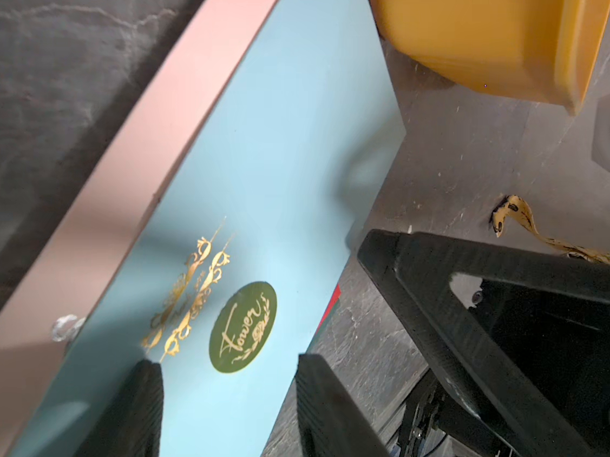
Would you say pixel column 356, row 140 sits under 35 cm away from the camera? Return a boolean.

True

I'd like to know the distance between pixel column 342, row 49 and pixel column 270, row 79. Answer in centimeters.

4.0 cm

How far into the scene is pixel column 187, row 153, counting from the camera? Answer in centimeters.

8.8 cm

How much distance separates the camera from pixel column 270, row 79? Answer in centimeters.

10.3 cm

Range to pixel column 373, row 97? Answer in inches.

6.3 in

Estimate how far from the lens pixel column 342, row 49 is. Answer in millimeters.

130 mm

